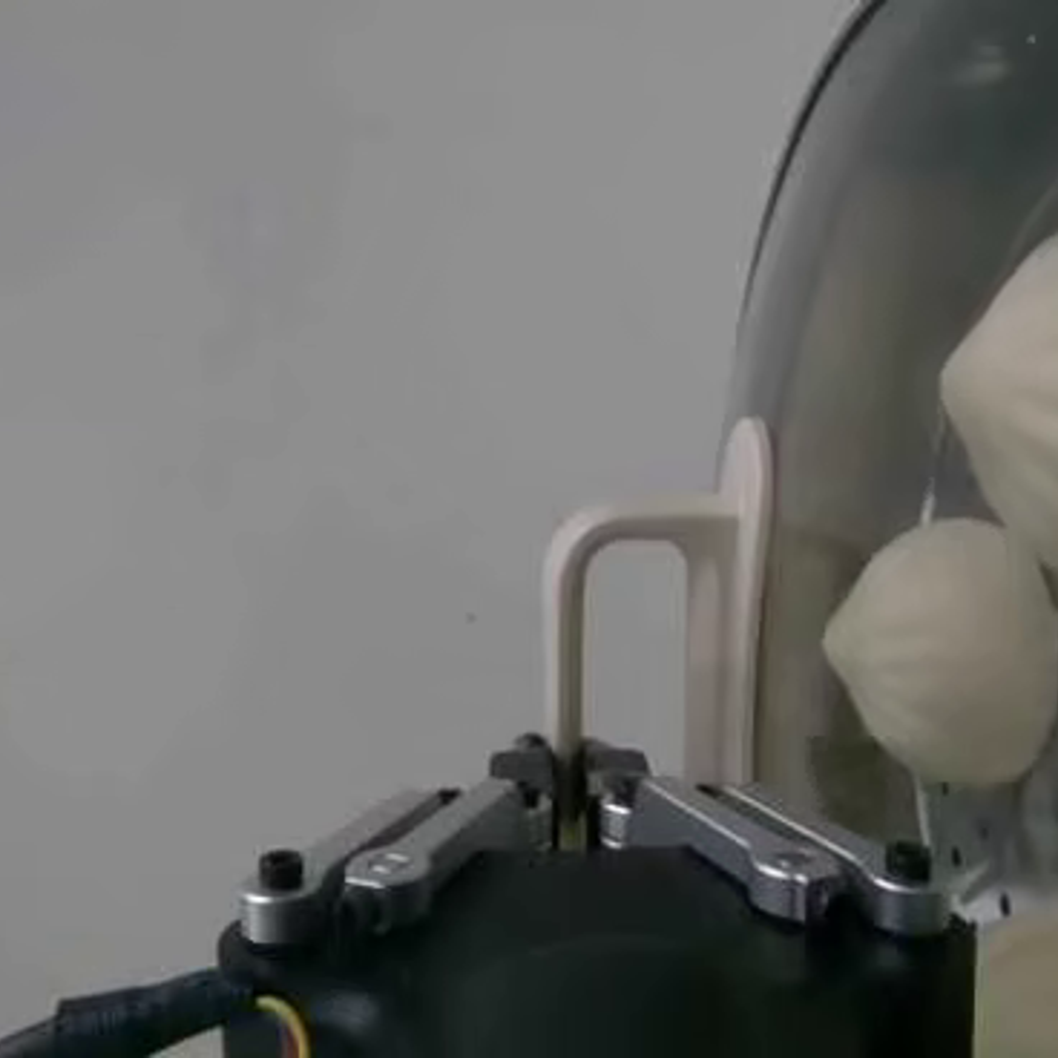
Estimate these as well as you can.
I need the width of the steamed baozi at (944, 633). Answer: It's about 5.8cm across.
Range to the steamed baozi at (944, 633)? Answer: Around 24.5cm.
